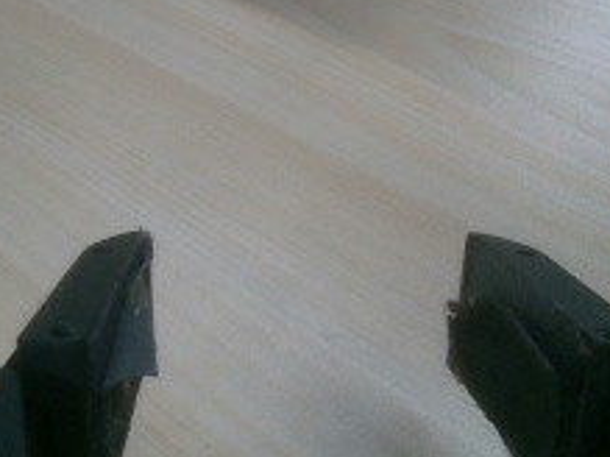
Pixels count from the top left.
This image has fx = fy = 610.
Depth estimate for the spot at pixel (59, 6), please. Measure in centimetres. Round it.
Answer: 23 cm
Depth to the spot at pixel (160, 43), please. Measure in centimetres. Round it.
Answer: 22 cm
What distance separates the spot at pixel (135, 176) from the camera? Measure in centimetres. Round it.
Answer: 18 cm
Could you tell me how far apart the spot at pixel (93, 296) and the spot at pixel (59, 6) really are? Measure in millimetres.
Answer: 195 mm
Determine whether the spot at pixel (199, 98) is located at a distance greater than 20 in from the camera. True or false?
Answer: False
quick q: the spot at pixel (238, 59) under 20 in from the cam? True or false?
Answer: True
